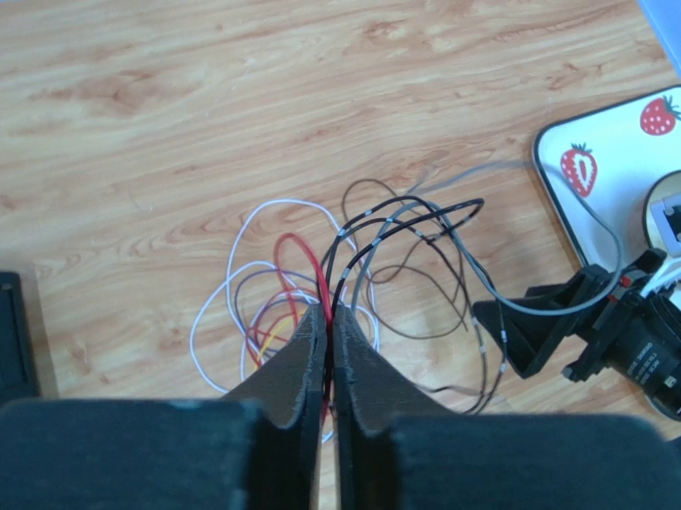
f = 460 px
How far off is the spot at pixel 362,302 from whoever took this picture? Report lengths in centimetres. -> around 48.0 cm
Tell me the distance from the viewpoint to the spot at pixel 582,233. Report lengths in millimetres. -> around 522 mm
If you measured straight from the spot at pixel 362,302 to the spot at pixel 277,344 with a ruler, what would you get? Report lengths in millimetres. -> around 97 mm
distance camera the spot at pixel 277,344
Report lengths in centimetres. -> around 45.9 cm
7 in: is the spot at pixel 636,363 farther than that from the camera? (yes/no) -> yes
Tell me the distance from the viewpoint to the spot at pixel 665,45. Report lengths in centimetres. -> around 61.4 cm
